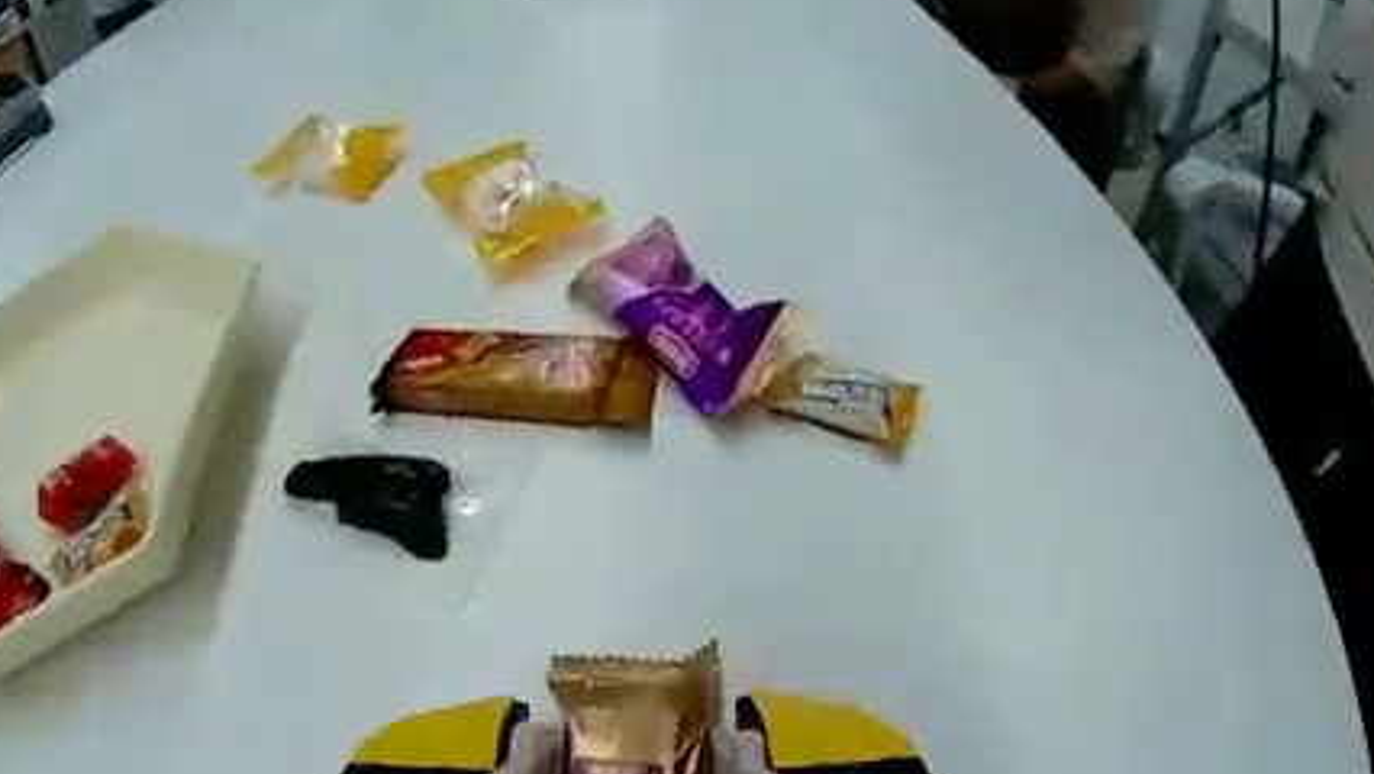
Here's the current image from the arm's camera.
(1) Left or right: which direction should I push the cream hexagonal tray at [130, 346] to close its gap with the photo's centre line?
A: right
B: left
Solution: A
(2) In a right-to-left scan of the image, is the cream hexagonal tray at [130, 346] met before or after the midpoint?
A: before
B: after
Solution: B
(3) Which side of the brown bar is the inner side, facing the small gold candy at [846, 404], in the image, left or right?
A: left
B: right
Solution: B
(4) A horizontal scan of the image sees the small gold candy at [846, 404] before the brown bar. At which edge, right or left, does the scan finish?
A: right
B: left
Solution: B
